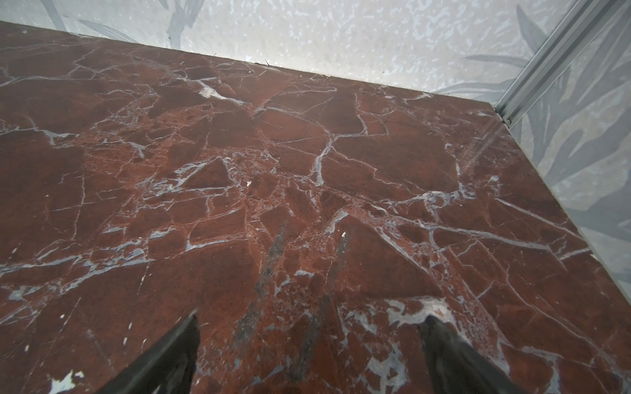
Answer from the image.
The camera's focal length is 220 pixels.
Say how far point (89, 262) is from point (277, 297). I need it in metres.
0.140 metres
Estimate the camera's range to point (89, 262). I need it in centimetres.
16.2 centimetres
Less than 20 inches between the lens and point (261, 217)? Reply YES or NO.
YES
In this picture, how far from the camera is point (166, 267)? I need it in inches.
6.5 inches
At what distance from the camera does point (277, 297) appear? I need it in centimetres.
16.1 centimetres
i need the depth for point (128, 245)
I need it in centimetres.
17.2 centimetres
